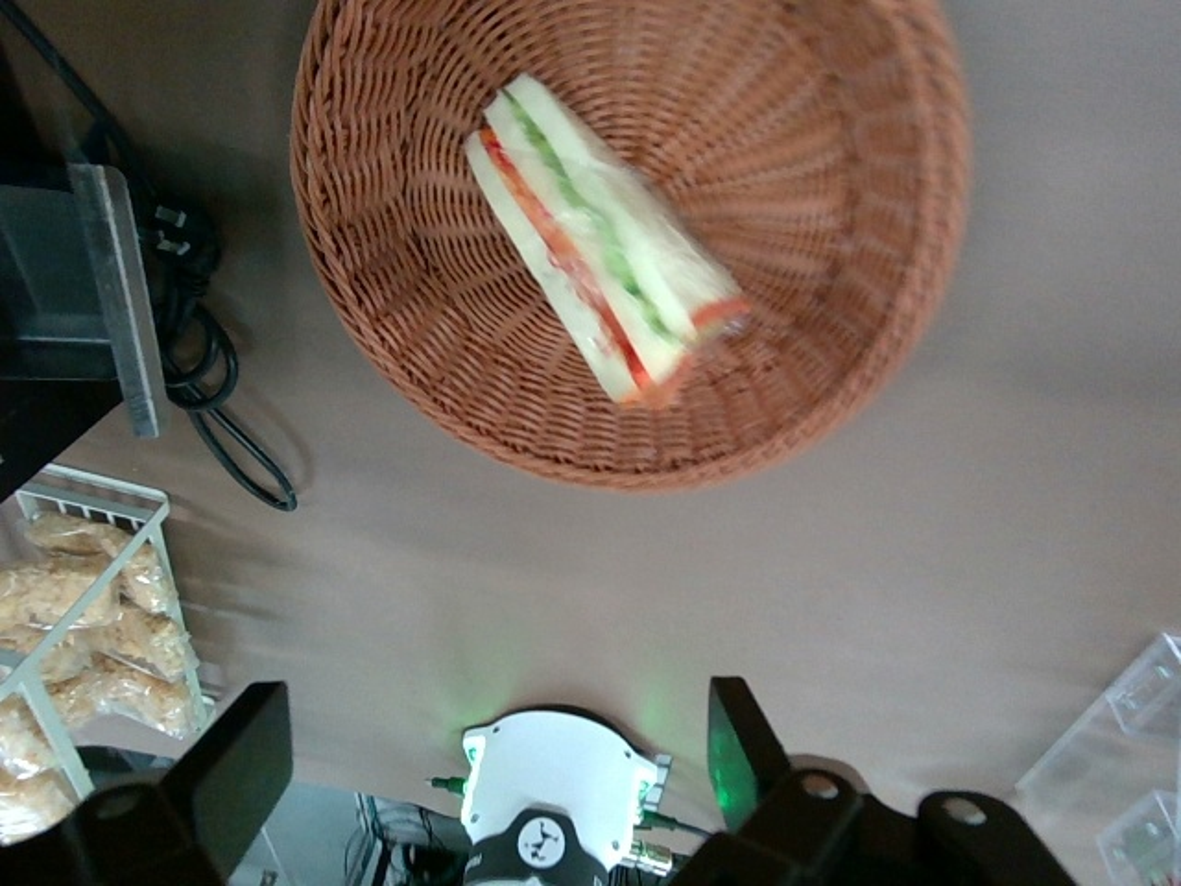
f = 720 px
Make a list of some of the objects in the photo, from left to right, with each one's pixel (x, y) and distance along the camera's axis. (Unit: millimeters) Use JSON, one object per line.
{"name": "plastic-wrapped bread", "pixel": [39, 593], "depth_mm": 509}
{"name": "black metal device", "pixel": [41, 414], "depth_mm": 400}
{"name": "plastic-wrapped bread", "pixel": [69, 658], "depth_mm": 572}
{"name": "white plastic basket", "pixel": [141, 510], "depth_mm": 543}
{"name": "plastic-wrapped bread", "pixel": [144, 580], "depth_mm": 549}
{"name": "plastic-wrapped bread", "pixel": [155, 645], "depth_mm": 596}
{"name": "plastic-wrapped bread", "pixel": [170, 709], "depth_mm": 641}
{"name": "black coiled cable", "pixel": [200, 359], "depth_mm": 457}
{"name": "wrapped sandwich", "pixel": [633, 292], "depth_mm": 269}
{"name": "brown wicker basket", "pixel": [820, 148], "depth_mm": 325}
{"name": "clear plastic container", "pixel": [1104, 796], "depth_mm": 604}

